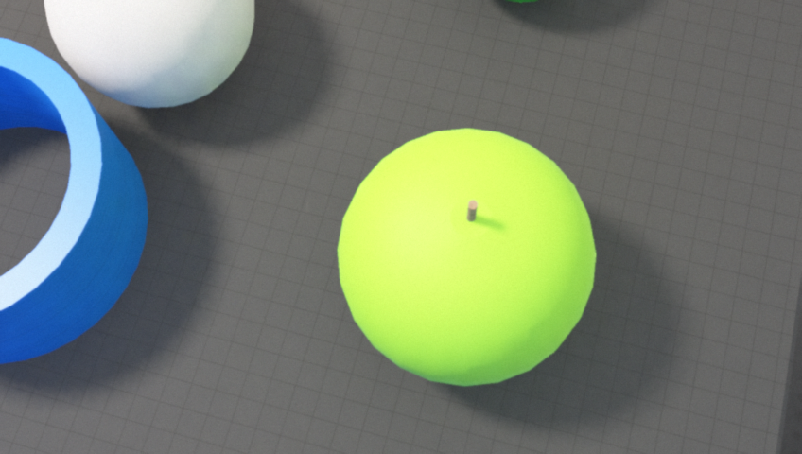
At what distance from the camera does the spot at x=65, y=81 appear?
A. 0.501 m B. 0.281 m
B. 0.281 m

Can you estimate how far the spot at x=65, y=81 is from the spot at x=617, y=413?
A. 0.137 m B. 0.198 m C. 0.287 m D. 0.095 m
B. 0.198 m

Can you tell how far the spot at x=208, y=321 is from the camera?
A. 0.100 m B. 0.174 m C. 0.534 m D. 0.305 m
D. 0.305 m

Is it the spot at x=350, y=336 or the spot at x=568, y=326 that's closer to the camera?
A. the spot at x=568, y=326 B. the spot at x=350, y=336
A. the spot at x=568, y=326

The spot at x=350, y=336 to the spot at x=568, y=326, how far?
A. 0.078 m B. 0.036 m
A. 0.078 m

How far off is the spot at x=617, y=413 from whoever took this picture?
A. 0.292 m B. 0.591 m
A. 0.292 m

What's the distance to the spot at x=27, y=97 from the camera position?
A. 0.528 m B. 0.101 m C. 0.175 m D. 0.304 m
D. 0.304 m

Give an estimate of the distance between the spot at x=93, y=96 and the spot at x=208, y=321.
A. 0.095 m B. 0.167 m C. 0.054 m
A. 0.095 m

